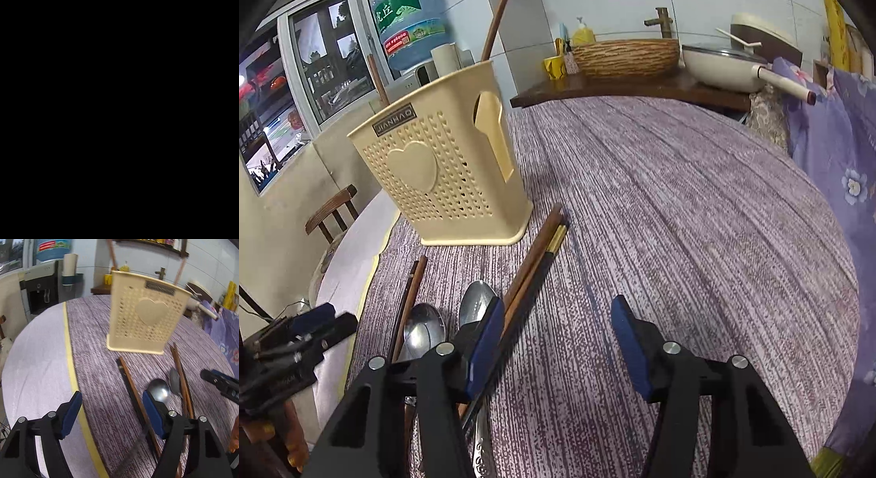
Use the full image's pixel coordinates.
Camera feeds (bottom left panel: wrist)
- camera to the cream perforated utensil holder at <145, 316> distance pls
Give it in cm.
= 18
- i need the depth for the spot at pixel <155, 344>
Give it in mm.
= 230
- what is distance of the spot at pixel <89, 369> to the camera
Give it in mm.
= 191
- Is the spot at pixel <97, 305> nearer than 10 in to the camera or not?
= No.
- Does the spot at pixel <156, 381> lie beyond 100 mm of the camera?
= Yes.
